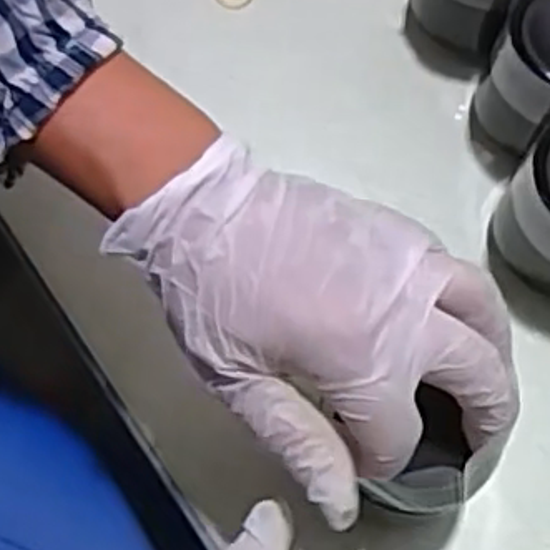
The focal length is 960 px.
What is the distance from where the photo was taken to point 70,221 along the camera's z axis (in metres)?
0.620

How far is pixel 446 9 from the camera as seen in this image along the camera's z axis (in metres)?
0.502

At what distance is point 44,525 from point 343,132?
0.826 ft

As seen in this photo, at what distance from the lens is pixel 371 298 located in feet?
1.028

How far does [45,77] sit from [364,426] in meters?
0.156

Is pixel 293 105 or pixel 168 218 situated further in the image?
pixel 293 105

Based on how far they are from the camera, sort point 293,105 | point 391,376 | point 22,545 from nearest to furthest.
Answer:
point 391,376
point 22,545
point 293,105

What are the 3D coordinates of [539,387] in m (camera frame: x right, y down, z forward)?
(0.117, 0.049, 0.456)

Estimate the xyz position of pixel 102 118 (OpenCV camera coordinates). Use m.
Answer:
(-0.059, -0.053, 0.320)

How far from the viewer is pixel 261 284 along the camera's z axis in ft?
1.018

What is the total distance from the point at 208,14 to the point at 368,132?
13.0 centimetres

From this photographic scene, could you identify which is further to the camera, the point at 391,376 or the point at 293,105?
the point at 293,105

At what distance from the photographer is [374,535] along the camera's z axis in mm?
414

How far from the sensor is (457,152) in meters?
0.494

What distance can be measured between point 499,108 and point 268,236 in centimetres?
22.5

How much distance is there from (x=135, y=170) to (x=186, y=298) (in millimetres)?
46

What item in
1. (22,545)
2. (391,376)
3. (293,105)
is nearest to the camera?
(391,376)

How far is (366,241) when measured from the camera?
324 millimetres

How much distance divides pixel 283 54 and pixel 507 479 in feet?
0.826

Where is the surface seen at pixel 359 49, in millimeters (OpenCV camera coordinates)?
(46, -124, 523)

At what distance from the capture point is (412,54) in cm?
51.3

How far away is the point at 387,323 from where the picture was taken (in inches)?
12.55

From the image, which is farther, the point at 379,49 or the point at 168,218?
the point at 379,49
